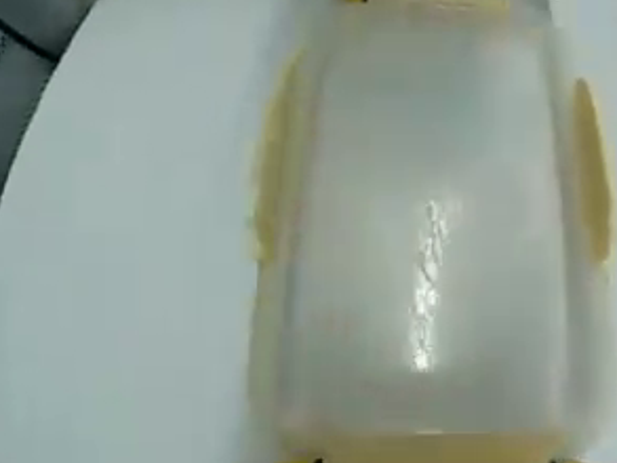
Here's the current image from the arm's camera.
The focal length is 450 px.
* **point (51, 146)/point (403, 190) closer to camera:** point (403, 190)
* **point (399, 449)/point (483, 104) closer to camera:** point (399, 449)
* **camera depth of the container at pixel (420, 243) (centimeters):** 13.9
* **camera-to-point (308, 276) distance (centimeters):** 14.3
* **depth at point (169, 350) (centimeters):** 14.5
* **camera-to-point (173, 459) distance (centimeters):** 13.1
